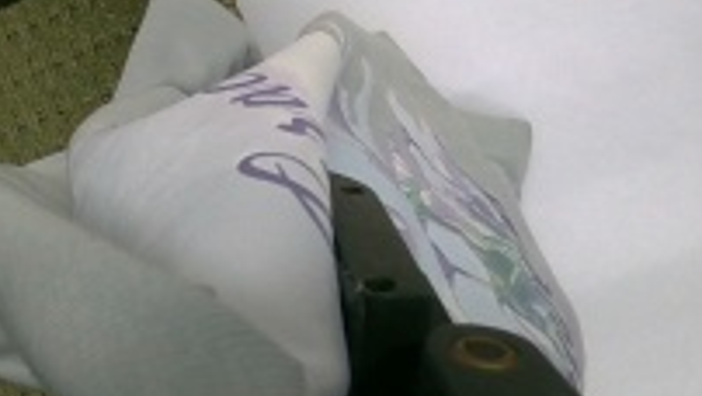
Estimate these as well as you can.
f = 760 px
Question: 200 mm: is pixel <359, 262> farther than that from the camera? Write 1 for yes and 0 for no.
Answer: 0

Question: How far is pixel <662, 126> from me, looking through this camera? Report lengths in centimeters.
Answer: 44.6 cm, roughly.

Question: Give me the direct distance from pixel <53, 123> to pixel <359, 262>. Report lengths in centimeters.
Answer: They're about 36.1 cm apart.

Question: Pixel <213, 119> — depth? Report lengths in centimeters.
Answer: 10.7 cm, roughly.

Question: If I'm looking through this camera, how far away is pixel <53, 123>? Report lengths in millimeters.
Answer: 405 mm from the camera.

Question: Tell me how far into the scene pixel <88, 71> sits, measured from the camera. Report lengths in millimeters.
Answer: The camera is 411 mm from pixel <88, 71>.

